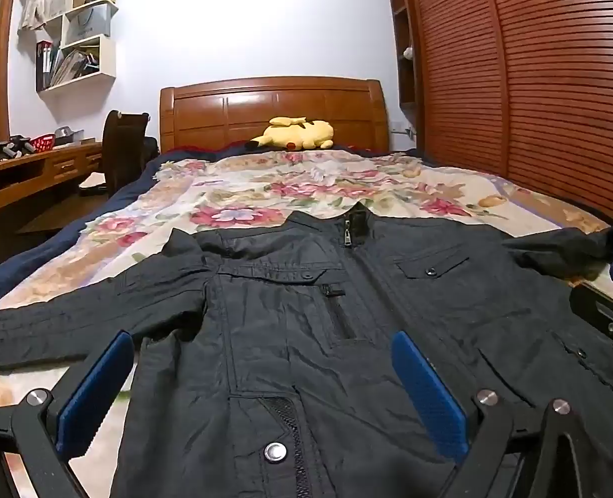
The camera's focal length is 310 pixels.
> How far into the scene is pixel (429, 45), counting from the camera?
The depth of pixel (429, 45) is 128 centimeters.
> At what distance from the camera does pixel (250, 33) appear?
The estimated depth of pixel (250, 33) from the camera is 156 centimeters.
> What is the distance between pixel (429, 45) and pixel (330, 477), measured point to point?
The distance separating pixel (429, 45) and pixel (330, 477) is roughly 178 centimeters.
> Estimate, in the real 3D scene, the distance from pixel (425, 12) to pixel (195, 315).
Measured point to point, pixel (425, 12) and pixel (195, 315) are 181 centimeters apart.
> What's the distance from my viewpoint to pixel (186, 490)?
The distance between the lens and pixel (186, 490) is 12 centimeters.
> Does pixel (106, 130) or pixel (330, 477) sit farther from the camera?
Of pixel (106, 130) and pixel (330, 477), the one sitting further away is pixel (106, 130).
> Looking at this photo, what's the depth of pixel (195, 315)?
In this image, the depth of pixel (195, 315) is roughly 28 centimeters.
